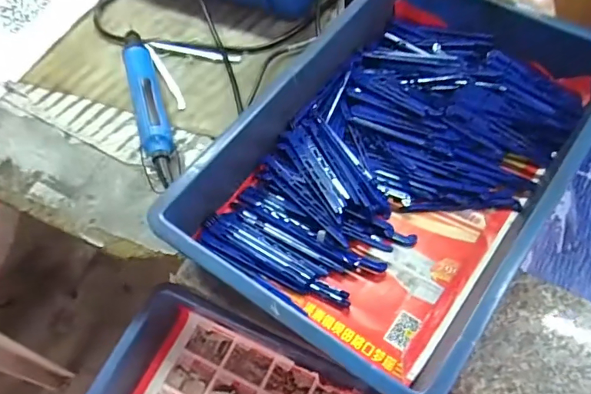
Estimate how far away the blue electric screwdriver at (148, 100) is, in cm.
50.4
